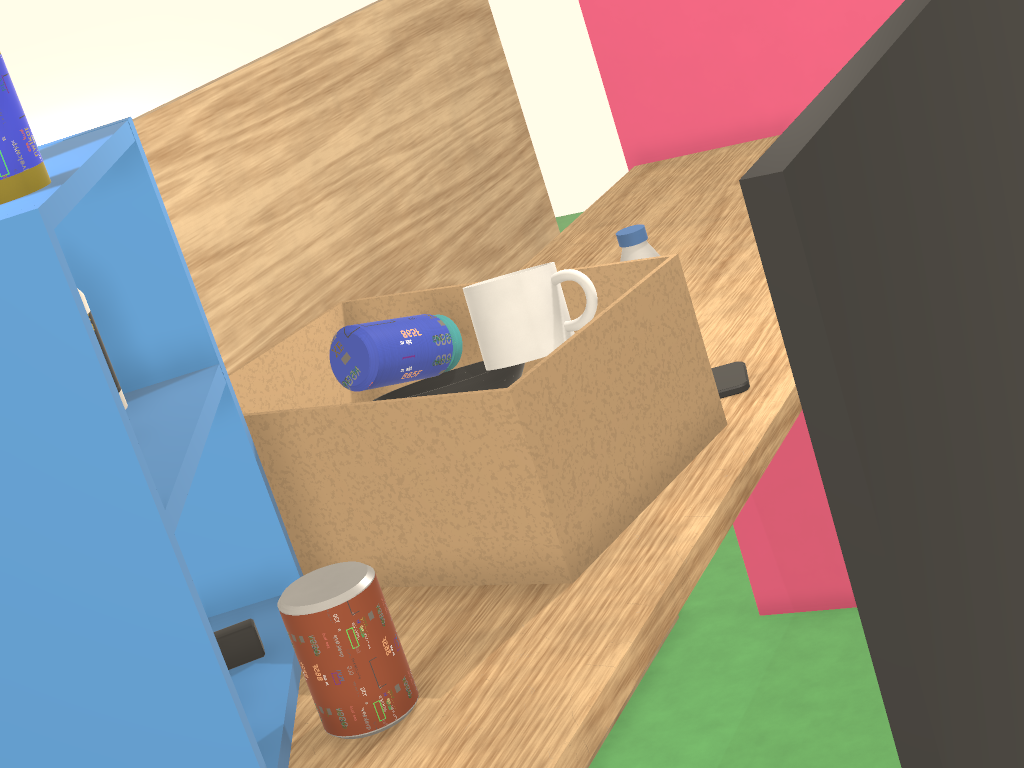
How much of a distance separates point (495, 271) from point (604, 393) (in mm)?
1295

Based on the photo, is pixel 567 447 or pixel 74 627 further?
pixel 567 447

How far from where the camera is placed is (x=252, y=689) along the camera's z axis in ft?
4.62

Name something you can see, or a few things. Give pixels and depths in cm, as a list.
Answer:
- mug (525,314): 160.0 cm
- jar (394,351): 168.1 cm

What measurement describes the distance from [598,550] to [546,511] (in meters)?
0.08

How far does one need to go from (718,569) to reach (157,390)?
79.51 inches

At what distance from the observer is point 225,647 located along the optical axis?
1.45 m

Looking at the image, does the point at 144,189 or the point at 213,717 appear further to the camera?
the point at 144,189

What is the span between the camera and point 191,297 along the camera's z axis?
1.50 metres

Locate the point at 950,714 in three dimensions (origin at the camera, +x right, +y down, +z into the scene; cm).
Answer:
(21.4, 16.1, 88.6)

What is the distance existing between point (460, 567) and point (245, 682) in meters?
0.20

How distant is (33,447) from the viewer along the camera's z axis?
1.15m

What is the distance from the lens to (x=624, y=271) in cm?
166.5

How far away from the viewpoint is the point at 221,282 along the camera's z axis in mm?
2166

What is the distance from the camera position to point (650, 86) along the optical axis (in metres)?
2.83

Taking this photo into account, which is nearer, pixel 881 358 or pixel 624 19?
pixel 881 358

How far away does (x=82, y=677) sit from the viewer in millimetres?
1194

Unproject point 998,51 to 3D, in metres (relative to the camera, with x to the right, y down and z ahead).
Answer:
(0.325, -0.222, 1.216)
